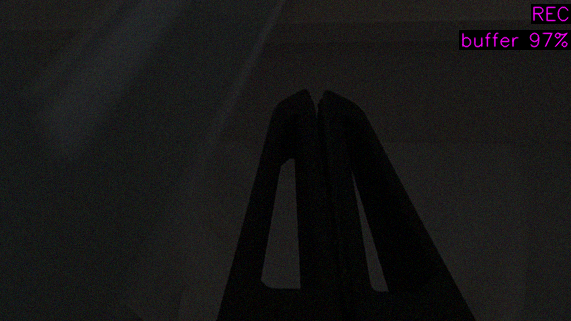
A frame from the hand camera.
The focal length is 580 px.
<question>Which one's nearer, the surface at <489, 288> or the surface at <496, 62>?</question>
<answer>Going with the surface at <496, 62>.</answer>
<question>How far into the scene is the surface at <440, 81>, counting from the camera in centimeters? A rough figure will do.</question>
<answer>It's about 36 cm away.</answer>
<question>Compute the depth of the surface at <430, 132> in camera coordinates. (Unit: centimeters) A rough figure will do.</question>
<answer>About 40 cm from the camera.</answer>
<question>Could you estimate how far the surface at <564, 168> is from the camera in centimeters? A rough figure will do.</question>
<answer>Its depth is about 59 cm.</answer>
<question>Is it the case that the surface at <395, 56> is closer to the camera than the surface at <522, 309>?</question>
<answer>Yes.</answer>
